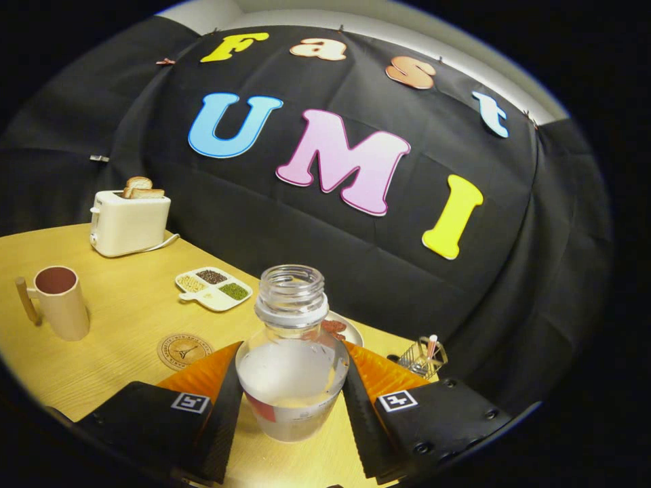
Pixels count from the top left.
<question>Guess how far pixel (x=336, y=273) is from the lens.</question>
<answer>67.3cm.</answer>
<question>between pixel (x=189, y=173) and pixel (x=408, y=354) which is further from camera</question>
<answer>Pixel (x=189, y=173).</answer>
<question>From pixel (x=350, y=333), how far is pixel (x=362, y=129)?</question>
<answer>66.0cm.</answer>
<question>Tell me the distance from the viewpoint to pixel (x=350, y=333).</question>
<answer>49.0cm.</answer>
<question>What's the spatial distance between pixel (x=408, y=354) and pixel (x=336, y=273)?</question>
<answer>35.2cm.</answer>
<question>What's the camera's distance to pixel (x=362, y=129)?</question>
<answer>59.8cm.</answer>
